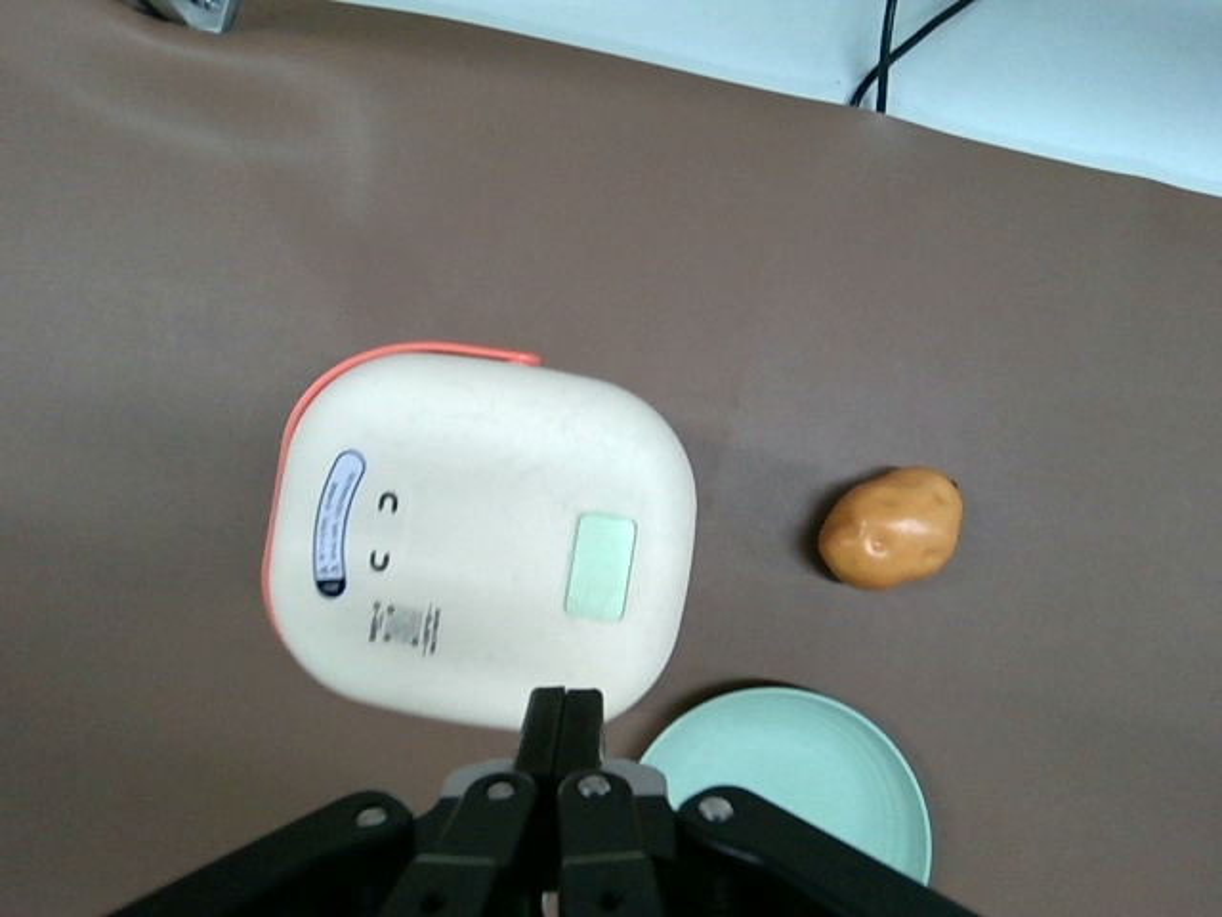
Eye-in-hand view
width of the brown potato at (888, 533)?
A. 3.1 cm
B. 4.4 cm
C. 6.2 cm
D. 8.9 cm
D.
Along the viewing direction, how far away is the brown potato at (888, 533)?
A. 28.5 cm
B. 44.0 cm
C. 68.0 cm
B.
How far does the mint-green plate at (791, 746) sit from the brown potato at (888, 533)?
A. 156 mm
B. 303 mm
A.
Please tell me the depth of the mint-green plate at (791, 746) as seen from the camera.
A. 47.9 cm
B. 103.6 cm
A.
